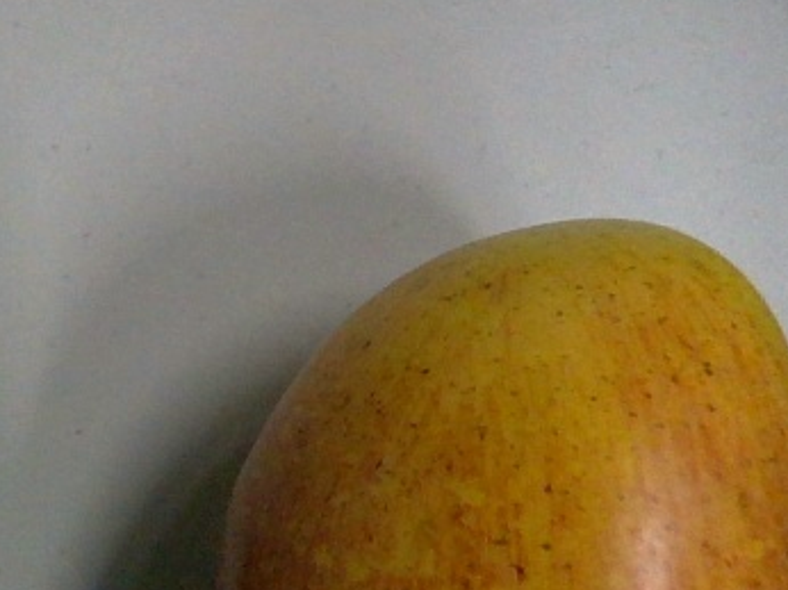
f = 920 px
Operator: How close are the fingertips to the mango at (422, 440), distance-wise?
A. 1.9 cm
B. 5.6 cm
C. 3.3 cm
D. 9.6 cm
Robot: C.
